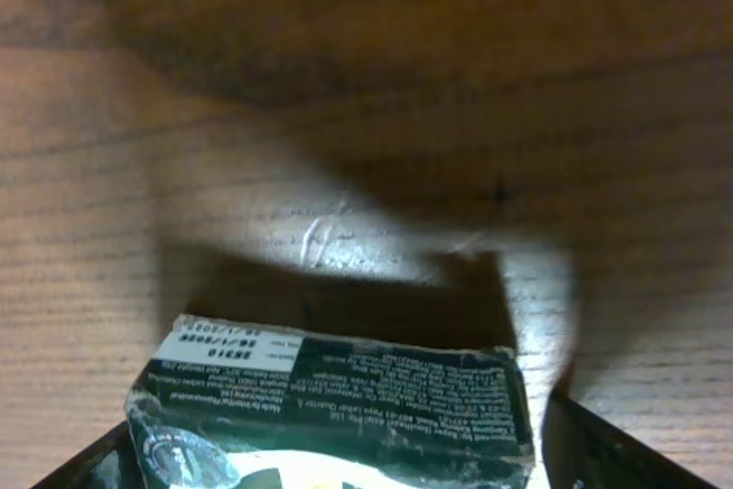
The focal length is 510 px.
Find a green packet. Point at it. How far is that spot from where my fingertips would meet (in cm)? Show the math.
Where the fingertips would meet: at (333, 454), depth ≈ 9.5 cm
Green packet: at (327, 441), depth ≈ 7.3 cm
Ahead = object depth - fingertip depth = 7.3 - 9.5 = -2.2 cm
Right of the fingertips ≈ -0.1 cm
Down from the fingertips ≈ -1.0 cm
Distance = √(ahead² + right² + down²) = √((-2.2)² + (-0.1)² + (-1.0)²) = 2.4 cm
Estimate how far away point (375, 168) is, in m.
0.07
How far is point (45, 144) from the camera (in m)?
0.08
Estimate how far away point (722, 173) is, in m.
0.07
